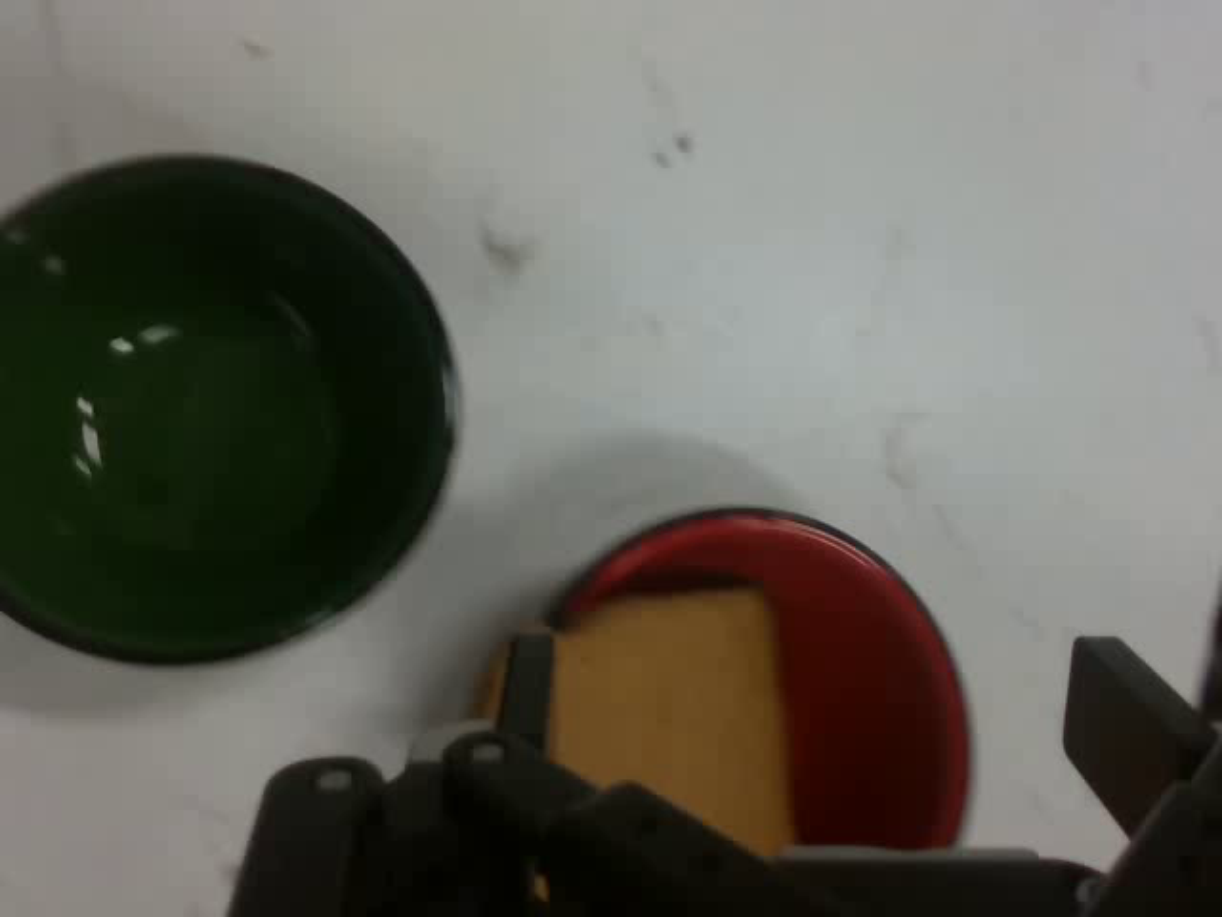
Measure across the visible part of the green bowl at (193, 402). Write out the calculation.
Physical size ≈ 14.4 cm
Opposite edges: (230, 159), (230, 660)
Size in the image = 660 - 159 = 501 px
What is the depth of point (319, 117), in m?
0.40
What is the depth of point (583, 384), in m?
0.41
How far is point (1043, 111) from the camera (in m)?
0.47
